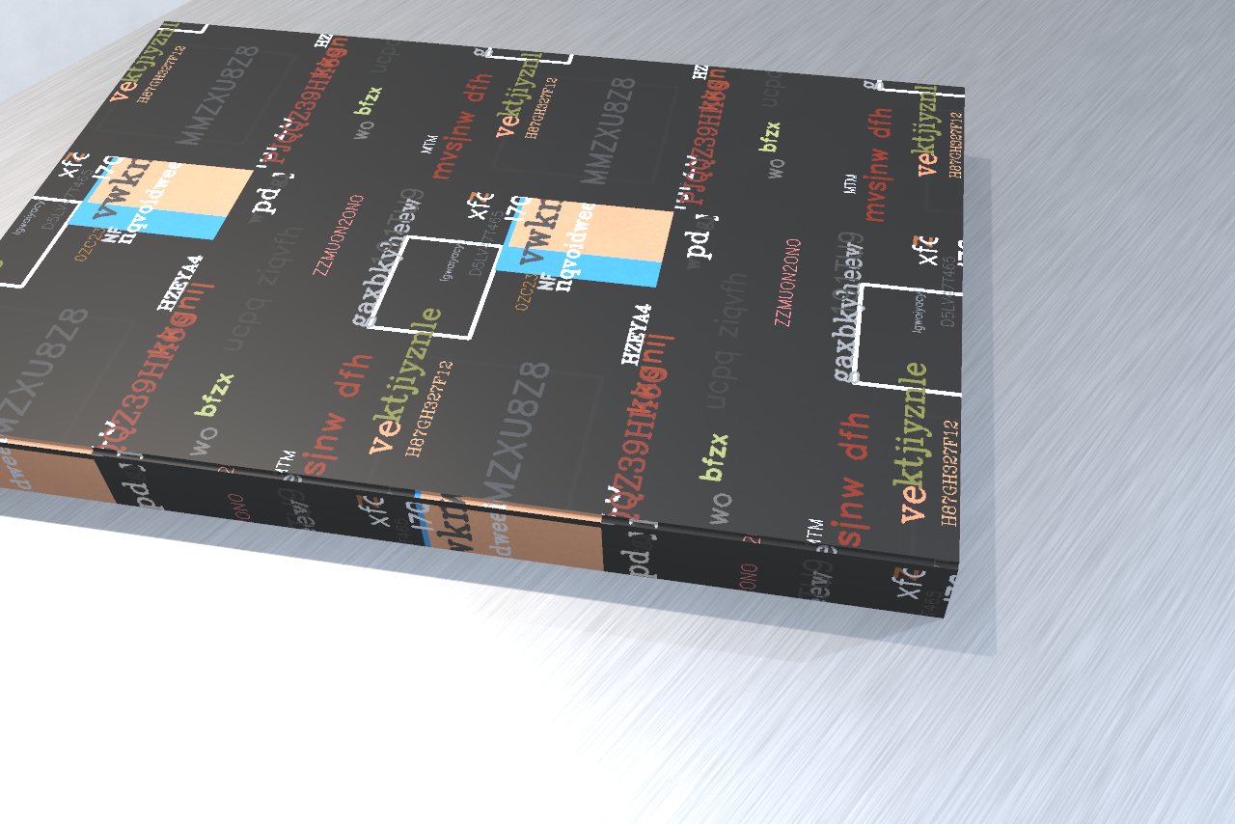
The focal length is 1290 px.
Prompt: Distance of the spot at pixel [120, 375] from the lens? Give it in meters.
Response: Around 0.260 m

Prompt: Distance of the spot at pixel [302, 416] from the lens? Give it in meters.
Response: Around 0.251 m

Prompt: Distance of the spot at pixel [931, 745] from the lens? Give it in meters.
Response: Around 0.220 m

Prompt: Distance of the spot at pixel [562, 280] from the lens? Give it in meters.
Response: Around 0.275 m

